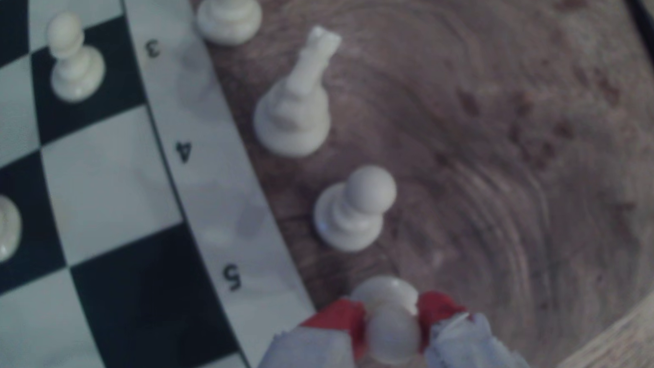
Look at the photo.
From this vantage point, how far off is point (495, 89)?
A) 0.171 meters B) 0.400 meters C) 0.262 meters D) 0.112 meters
A)
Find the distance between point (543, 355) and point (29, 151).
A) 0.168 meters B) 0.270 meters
A)
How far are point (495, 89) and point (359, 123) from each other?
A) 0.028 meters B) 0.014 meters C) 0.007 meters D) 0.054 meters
D)
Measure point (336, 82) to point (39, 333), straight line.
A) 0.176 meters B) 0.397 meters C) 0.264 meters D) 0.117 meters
D)
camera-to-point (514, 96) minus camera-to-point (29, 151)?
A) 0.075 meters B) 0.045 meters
B)
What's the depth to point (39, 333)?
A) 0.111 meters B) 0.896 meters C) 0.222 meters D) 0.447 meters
A)
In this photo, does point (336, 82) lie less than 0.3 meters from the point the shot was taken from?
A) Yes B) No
A)
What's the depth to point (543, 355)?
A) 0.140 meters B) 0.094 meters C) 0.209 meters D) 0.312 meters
A)
